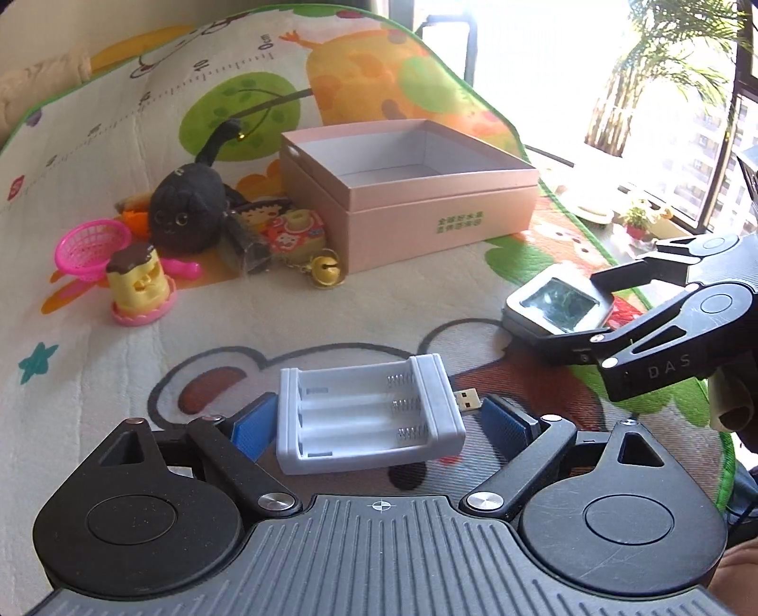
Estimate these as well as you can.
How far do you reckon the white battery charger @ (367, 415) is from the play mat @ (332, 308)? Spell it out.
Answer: Ten centimetres.
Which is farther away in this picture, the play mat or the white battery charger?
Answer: The play mat.
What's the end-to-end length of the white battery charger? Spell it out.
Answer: Seven centimetres.
